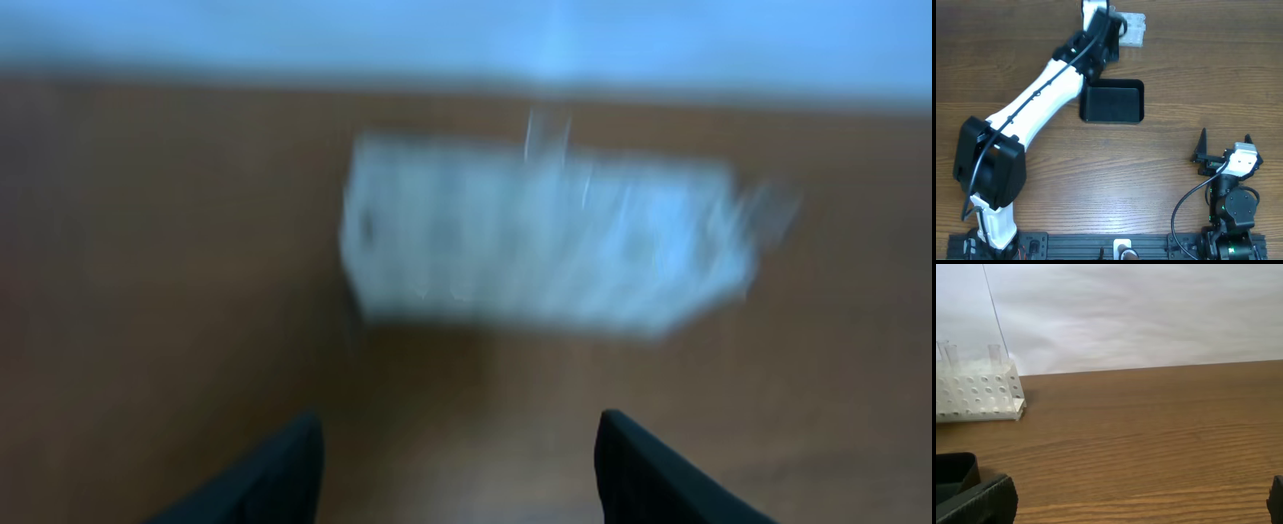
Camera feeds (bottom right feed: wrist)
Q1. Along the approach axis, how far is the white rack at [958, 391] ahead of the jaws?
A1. 0.31 meters

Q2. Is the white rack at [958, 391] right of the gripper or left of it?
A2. left

